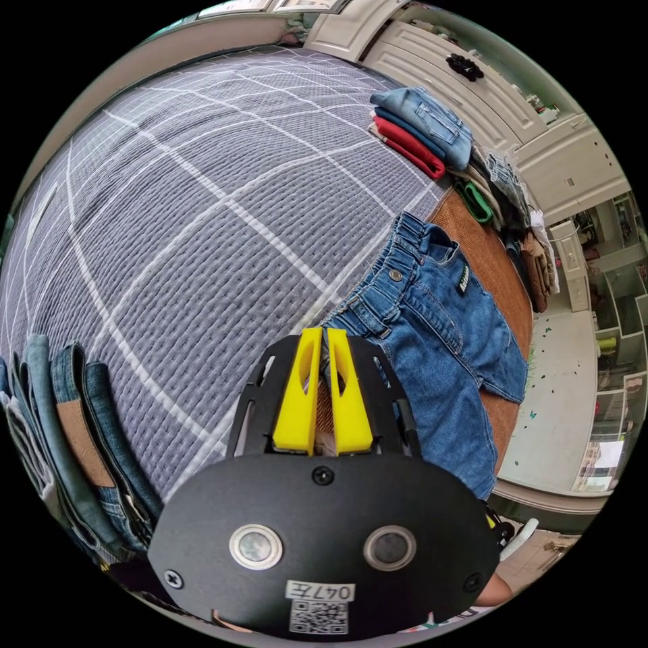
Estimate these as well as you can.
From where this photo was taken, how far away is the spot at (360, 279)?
The depth is 0.240 m.

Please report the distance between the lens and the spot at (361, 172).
About 0.282 m.

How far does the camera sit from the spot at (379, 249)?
Looks like 0.258 m.

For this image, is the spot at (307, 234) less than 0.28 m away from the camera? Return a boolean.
true

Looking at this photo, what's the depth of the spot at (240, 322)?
Around 0.182 m.

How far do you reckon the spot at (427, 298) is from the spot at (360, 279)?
Approximately 0.102 m.

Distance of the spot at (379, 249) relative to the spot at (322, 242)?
~0.089 m

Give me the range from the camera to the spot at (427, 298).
About 0.245 m from the camera.

